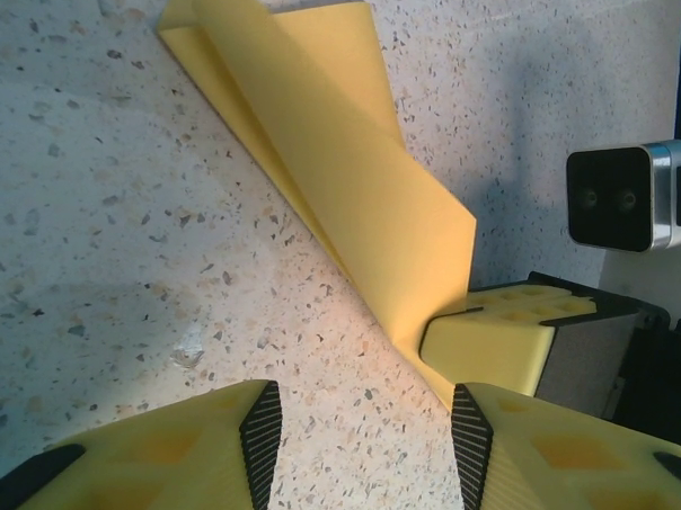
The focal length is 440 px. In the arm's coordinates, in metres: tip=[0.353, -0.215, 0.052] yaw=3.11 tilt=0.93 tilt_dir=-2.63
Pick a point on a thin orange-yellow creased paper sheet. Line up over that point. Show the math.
Thin orange-yellow creased paper sheet: at (297, 81)
Spot straight below the gripper: (252, 359)
Error right in the image ≈ 0.002 m
Error up in the image ≈ 0.073 m
Image right, in the arm's axes = (cos(yaw), sin(yaw)) = (cos(3.11), sin(3.11)) = (-1.000, 0.032)
Image up, in the arm's axes = (-sin(yaw), cos(yaw)) = (-0.032, -1.000)
Move = error right × image right + error up × image up = 0.002 × (-1.000, 0.032) + 0.073 × (-0.032, -1.000) = (-0.004, -0.073) m
Goal = tip + move = (0.353, -0.215) + (-0.004, -0.073) = (0.349, -0.288) m
Distance to move = √((-0.004)² + (-0.073)²) = 0.073 m
Already lined up (within 0.02 m)? 0.073 ≥ 0.02, so no
